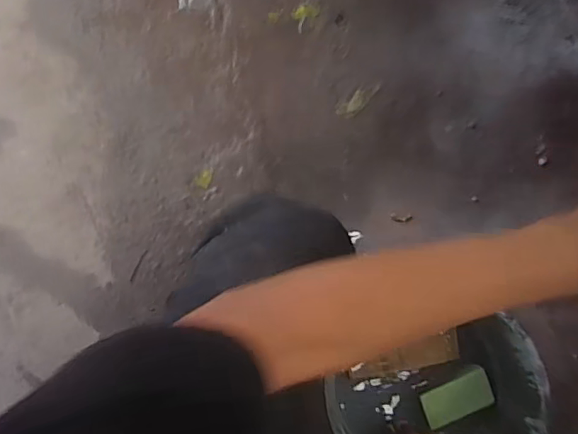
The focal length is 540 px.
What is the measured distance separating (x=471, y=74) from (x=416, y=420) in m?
0.586

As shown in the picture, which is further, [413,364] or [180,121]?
[180,121]

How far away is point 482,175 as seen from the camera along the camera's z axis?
2.971 feet

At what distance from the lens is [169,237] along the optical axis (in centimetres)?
86.6

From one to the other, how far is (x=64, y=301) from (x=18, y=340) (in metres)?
0.092

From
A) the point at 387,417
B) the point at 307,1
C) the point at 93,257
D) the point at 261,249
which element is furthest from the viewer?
the point at 307,1

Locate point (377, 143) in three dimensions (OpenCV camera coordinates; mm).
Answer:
(149, -123, 920)

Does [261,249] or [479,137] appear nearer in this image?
[261,249]

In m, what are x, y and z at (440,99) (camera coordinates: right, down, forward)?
(0.259, -0.201, 0.943)

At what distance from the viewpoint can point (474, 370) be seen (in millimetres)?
747

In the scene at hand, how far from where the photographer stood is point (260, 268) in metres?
0.533

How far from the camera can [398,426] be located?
0.711m

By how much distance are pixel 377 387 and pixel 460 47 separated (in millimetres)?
589

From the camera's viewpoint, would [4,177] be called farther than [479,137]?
No

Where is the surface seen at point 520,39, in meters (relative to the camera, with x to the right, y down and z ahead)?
(0.411, -0.316, 0.985)

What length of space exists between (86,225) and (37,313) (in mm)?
157

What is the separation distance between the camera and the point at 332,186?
91.1 centimetres

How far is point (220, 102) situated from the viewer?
903 millimetres

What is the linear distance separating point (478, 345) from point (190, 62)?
63.1 centimetres

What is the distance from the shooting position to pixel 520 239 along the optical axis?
40.6 cm

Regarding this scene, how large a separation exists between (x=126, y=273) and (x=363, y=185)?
1.363 feet

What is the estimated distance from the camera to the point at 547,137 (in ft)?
3.136

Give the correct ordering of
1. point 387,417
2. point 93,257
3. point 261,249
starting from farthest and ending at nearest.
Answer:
1. point 93,257
2. point 387,417
3. point 261,249
